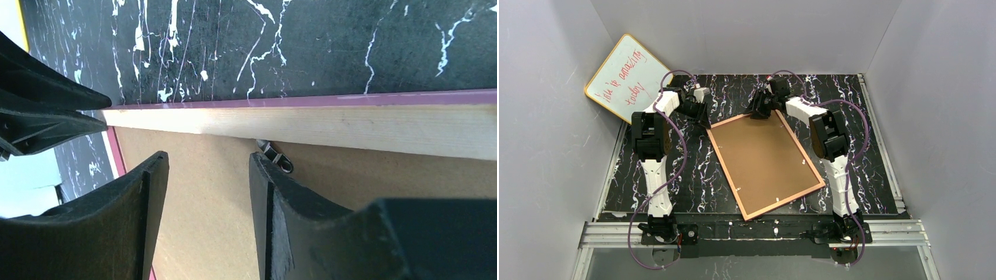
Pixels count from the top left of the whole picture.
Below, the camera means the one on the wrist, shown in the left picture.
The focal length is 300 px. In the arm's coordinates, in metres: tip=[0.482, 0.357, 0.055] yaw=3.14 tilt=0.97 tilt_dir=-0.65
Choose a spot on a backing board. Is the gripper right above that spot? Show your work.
Backing board: at (206, 215)
Spot straight below the gripper: (237, 145)
Error right in the picture ≈ -0.033 m
Error up in the picture ≈ -0.066 m
Picture right, in the arm's axes = (cos(yaw), sin(yaw)) = (cos(3.14), sin(3.14)) = (-1.000, 0.002)
Picture up, in the arm's axes = (-sin(yaw), cos(yaw)) = (-0.002, -1.000)
Move = error right * picture right + error up * picture up = -0.033 * (-1.000, 0.002) + (-0.066) * (-0.002, -1.000) = (0.033, 0.066) m
Target = tip + move = (0.482, 0.357) + (0.033, 0.066) = (0.515, 0.423) m
Length of the move = sqrt(0.033^2 + 0.066^2) = 0.074 m
Lined up (within 0.02 m)? 0.074 >= 0.02, so no
